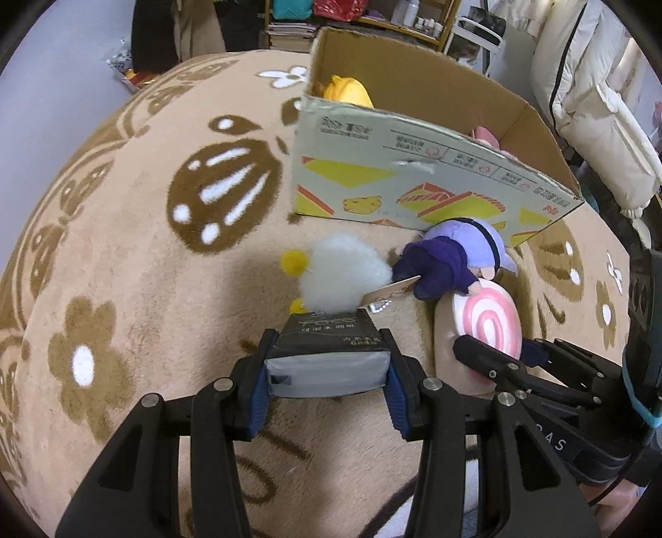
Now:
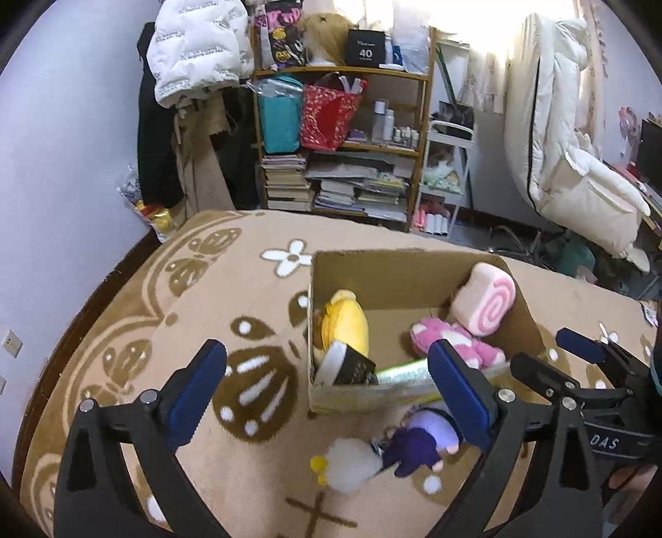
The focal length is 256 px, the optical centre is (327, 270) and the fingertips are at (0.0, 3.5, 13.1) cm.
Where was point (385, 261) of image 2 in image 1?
[404, 58]
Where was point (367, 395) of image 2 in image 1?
[383, 142]
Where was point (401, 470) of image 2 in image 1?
[421, 290]
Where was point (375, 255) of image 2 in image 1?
[393, 46]
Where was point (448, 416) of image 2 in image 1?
[480, 226]
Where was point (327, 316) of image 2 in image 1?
[333, 84]
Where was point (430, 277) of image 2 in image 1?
[453, 96]
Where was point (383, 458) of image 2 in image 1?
[392, 272]
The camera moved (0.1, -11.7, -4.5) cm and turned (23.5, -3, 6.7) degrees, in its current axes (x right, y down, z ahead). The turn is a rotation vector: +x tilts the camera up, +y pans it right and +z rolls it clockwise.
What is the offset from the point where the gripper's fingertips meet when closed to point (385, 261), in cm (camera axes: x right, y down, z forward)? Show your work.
In image 1: (404, 58)
Lens distortion: too large to triangulate
Depth ≈ 27.9 cm
Right of the camera ≈ 6.5 cm
Down from the camera ≈ -1.0 cm
From the fingertips = (right, down, depth) - fingertips = (6.5, -1.0, 27.9) - (0.0, 3.5, 13.1) = (6.5, -4.5, 14.8) cm
Is that point where the fingertips would close? no
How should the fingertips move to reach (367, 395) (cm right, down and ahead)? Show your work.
In image 1: (383, 142)
Lens distortion: too large to triangulate
Depth ≈ 18.7 cm
Right of the camera ≈ 3.2 cm
Down from the camera ≈ 10.0 cm
From the fingertips = (right, down, depth) - fingertips = (3.2, 10.0, 18.7) - (0.0, 3.5, 13.1) = (3.2, 6.5, 5.6) cm
Is that point where the fingertips would close? no
